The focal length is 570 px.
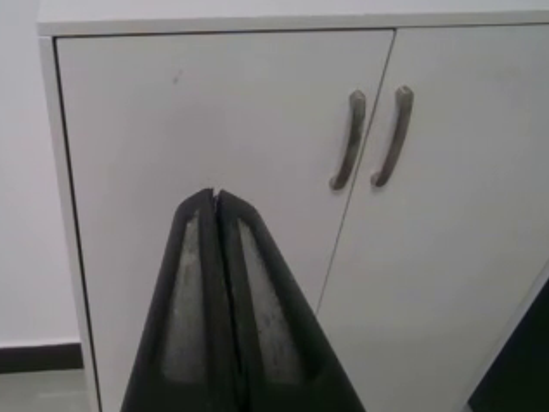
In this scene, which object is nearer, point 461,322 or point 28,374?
point 461,322

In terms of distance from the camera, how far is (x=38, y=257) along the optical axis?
929mm

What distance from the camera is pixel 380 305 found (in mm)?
736

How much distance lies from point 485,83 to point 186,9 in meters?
0.284

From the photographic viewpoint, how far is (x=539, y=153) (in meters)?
0.634

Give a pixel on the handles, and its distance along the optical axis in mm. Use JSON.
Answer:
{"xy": [352, 141], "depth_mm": 547}

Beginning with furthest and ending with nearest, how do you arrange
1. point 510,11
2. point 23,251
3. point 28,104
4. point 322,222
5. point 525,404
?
point 525,404 > point 23,251 > point 28,104 > point 322,222 > point 510,11

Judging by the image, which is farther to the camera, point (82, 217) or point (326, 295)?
point (326, 295)

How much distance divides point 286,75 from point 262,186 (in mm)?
115

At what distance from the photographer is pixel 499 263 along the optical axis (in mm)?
737

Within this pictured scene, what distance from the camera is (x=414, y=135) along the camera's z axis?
1.892 feet

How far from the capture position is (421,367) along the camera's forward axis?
0.854m

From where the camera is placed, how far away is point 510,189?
0.659m

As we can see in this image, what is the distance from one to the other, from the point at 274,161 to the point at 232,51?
0.397 ft

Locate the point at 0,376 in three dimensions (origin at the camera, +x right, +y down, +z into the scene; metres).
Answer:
(-0.556, 0.348, 1.065)

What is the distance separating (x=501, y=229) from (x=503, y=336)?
8.43 inches

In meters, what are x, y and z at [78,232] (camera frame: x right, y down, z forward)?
(-0.190, 0.025, 0.526)

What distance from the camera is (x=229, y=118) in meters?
0.503
